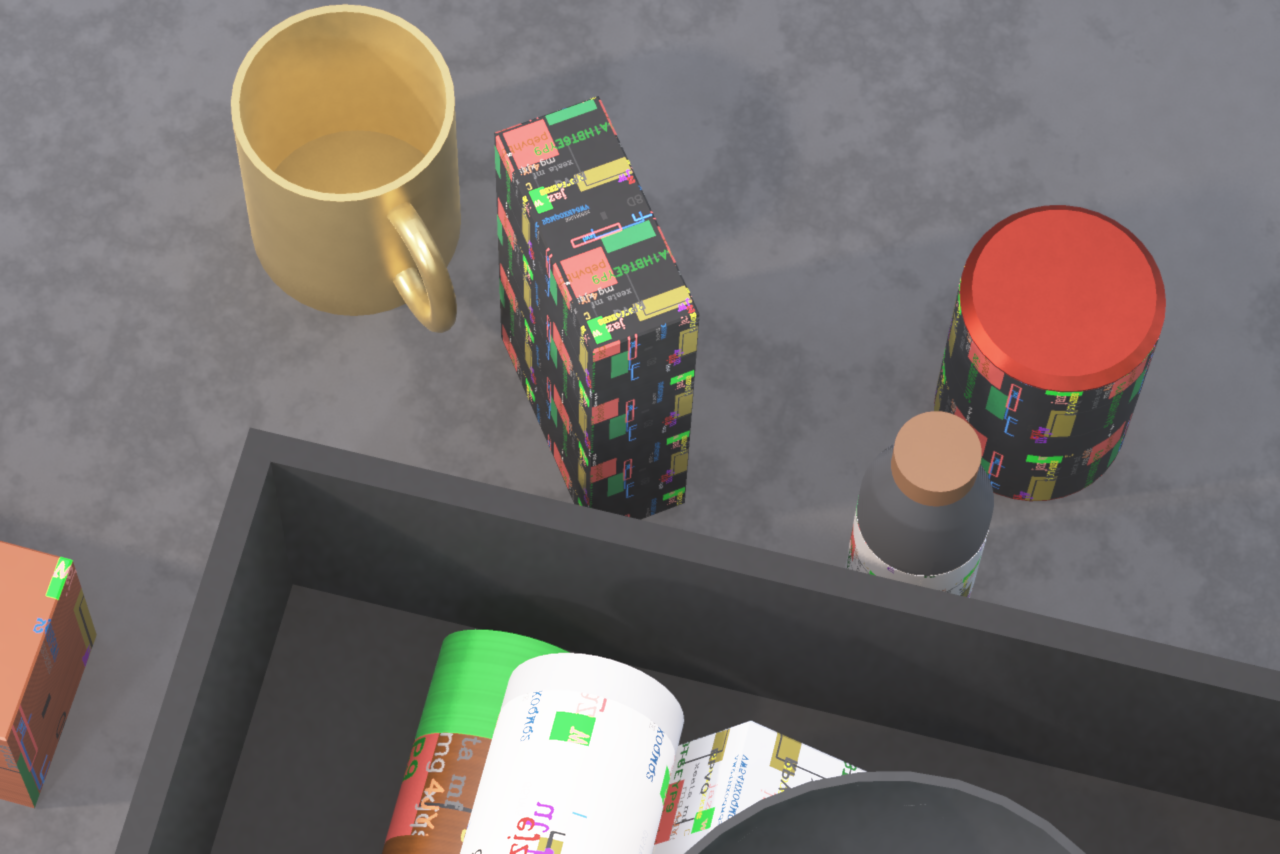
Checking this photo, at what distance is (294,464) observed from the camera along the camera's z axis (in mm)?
1300

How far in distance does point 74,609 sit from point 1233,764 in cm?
41.8

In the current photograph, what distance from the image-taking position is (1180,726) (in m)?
1.316

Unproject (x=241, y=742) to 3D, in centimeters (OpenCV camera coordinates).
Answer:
(-14.6, 11.5, 137.6)

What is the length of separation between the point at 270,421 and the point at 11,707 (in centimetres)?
18.1

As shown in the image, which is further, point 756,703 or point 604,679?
point 756,703

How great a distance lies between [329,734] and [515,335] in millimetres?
165

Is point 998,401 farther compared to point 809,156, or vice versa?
point 809,156

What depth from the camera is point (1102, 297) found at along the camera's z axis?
134.2 cm

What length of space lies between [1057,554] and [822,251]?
15.3cm

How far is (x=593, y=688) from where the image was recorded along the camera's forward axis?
1273 mm

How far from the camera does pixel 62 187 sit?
4.840 ft

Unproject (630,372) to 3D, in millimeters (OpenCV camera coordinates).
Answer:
(-3, -19, 1293)

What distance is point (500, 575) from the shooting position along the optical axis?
1.345m

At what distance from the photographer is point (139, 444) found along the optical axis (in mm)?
1432

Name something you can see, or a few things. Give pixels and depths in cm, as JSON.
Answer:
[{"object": "box", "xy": [595, 312], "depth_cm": 127.1}, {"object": "bottle", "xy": [924, 507], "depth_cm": 129.6}]

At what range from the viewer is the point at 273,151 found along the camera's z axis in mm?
1463

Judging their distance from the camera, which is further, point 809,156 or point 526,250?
point 809,156
